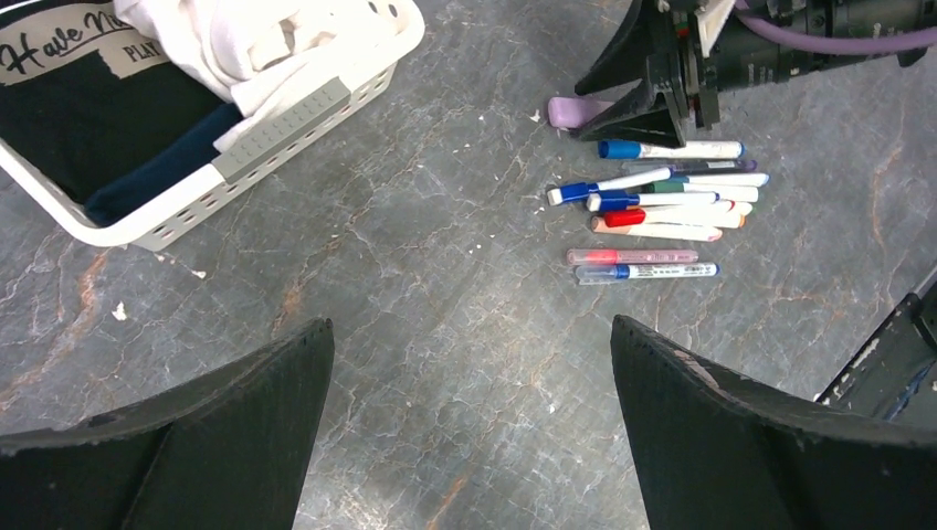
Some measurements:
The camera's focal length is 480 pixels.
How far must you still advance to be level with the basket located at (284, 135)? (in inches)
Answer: Depth-wise, along the approach, the basket lies in front of the fingers by 4.9 inches.
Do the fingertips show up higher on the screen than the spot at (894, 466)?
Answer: Yes.
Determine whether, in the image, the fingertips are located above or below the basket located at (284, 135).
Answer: In the image, the fingertips are below the basket located at (284, 135).
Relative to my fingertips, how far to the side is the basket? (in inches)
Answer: To line the gripper up with the basket, it needs to move 3.7 inches left.
